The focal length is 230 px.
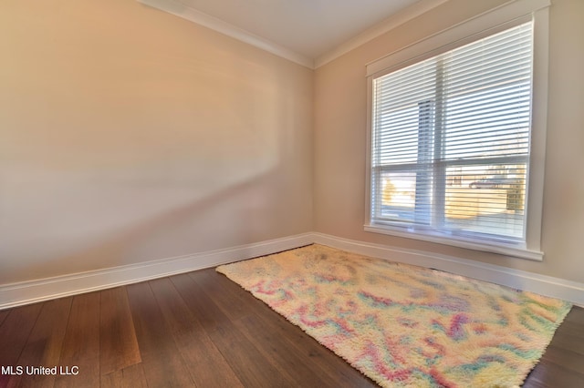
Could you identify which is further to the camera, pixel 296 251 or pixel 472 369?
pixel 296 251

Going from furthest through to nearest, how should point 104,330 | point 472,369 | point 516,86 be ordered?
1. point 516,86
2. point 104,330
3. point 472,369

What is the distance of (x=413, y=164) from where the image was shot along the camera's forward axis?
8.00ft

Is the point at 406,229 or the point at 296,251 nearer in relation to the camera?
the point at 406,229

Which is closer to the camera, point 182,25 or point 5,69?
point 5,69

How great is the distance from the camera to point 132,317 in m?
1.56

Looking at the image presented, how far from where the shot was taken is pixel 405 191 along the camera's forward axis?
2.53m

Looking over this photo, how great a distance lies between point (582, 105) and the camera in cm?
158

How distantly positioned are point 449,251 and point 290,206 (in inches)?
74.5

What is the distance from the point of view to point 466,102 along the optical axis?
2057 mm

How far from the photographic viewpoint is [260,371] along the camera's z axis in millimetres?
1101

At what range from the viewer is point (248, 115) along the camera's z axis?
2.77 meters

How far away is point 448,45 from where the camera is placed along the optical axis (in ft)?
7.00

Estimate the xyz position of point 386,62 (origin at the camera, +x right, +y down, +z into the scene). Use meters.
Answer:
(1.06, -1.48, 2.57)

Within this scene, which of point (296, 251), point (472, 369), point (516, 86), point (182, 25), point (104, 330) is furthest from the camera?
point (296, 251)

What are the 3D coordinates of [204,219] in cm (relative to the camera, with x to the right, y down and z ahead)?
(-94, 27, 248)

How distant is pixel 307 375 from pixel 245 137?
93.0 inches

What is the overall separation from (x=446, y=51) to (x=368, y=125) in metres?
0.97

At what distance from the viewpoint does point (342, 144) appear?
121 inches

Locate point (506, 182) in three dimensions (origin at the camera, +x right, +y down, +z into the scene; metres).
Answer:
(1.76, -0.09, 1.88)

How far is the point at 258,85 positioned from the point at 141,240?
7.12ft

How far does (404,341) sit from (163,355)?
4.28 feet

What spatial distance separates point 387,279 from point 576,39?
222 centimetres
